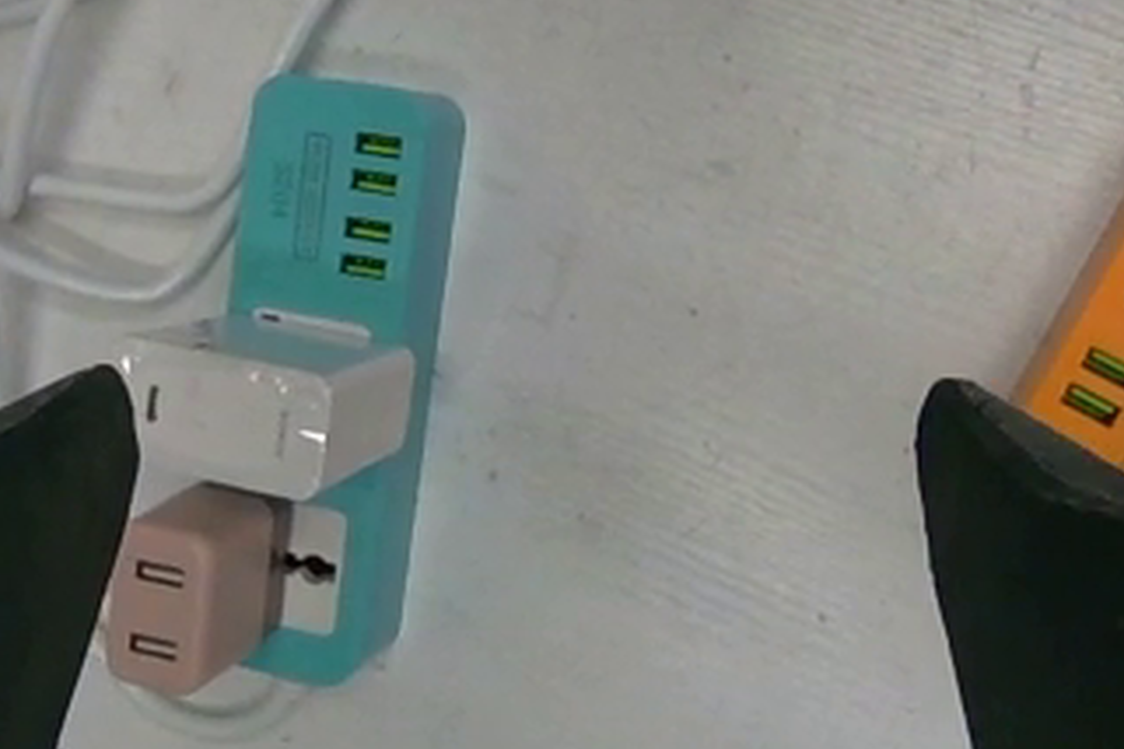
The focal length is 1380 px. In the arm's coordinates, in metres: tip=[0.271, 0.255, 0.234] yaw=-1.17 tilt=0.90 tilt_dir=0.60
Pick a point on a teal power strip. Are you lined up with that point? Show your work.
Teal power strip: pixel (348, 166)
Where the gripper would land if lowered straight down: (759, 314)
Gap right in the image: about -0.102 m
Gap up in the image: about 0.038 m
Image right, in the arm's axes = (cos(yaw), sin(yaw)) = (cos(-1.17), sin(-1.17)) = (0.390, -0.921)
Image up, in the arm's axes = (-sin(yaw), cos(yaw)) = (0.921, 0.390)
Move = gap right * image right + gap up * image up = -0.102 * (0.390, -0.921) + 0.038 * (0.921, 0.390) = (-0.005, 0.109) m
Target = tip + move = (0.271, 0.255) + (-0.005, 0.109) = (0.266, 0.364) m
Distance to move = sqrt((-0.005)^2 + 0.109^2) = 0.109 m
Lined up (within 0.02 m)? 0.109 >= 0.02, so no
